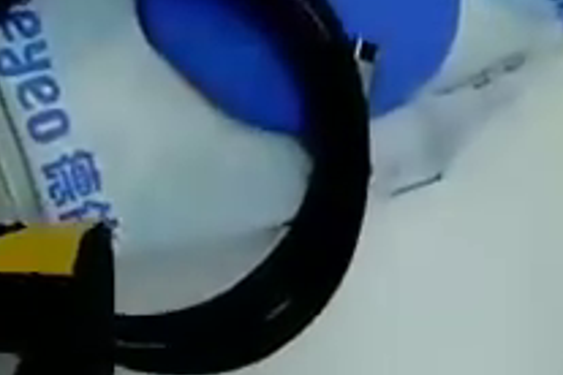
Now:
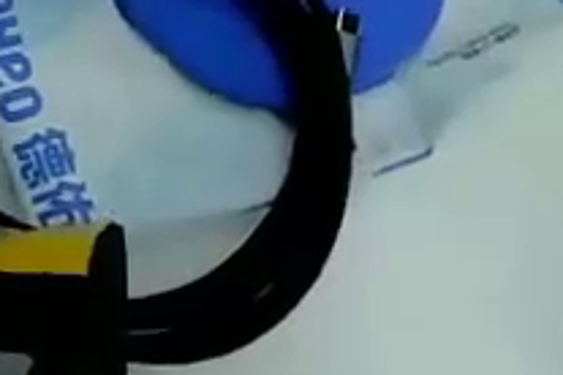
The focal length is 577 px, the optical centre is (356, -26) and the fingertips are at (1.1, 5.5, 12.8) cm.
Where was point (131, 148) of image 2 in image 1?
[157, 168]
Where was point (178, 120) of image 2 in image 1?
[202, 143]
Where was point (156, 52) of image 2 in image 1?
[181, 78]
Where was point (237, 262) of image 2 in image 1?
[256, 279]
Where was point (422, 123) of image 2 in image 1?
[434, 149]
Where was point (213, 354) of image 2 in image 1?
[229, 367]
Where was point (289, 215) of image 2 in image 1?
[306, 234]
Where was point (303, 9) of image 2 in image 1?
[323, 37]
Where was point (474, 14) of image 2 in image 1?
[485, 44]
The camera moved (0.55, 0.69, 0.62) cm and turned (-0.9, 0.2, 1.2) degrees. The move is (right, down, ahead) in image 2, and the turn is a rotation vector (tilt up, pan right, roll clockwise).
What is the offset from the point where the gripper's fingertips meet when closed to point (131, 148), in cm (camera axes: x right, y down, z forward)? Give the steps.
Match in image 1: (157, 168)
Lens distortion: large, but it has little effect on this depth
Without the rotation = (157, 168) rotated by (0.9, -0.2, -1.2) degrees = (160, 162)
Disparity in x = 160 − 131 = 29 px
Pixels from centre = 160 − 356 = -196 px
Depth = (focal length × move right − pixels from centre × move ahead) ÷ disparity = (577 × 0.55 − (-196) × 0.62) ÷ 29 = (317.35 − (-121.52)) ÷ 29 = 438.87 ÷ 29 = 15.1 cm
Right of the camera ≈ -6.4 cm
Down from the camera ≈ 5.0 cm
From the fingertips = (right, down, depth) − fingertips = (-6.4, 5.0, 15.1) − (1.1, 5.5, 12.8) = (-7.5, -0.5, 2.3) cm
Between the fingers? no
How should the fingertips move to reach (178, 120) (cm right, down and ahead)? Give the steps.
Match in image 1: (202, 143)
Lens distortion: large, but it has little effect on this depth
Without the rotation = (202, 143) rotated by (0.9, -0.2, -1.2) degrees = (204, 137)
Disparity in x = 204 − 178 = 26 px
Pixels from centre = 204 − 356 = -152 px
Depth = (focal length × move right − pixels from centre × move ahead) ÷ disparity = (577 × 0.55 − (-152) × 0.62) ÷ 26 = (317.35 − (-94.24)) ÷ 26 = 411.59 ÷ 26 = 15.8 cm
Right of the camera ≈ -5.2 cm
Down from the camera ≈ 4.3 cm
From the fingertips = (right, down, depth) − fingertips = (-5.2, 4.3, 15.8) − (1.1, 5.5, 12.8) = (-6.3, -1.2, 3.0) cm
Between the fingers? no
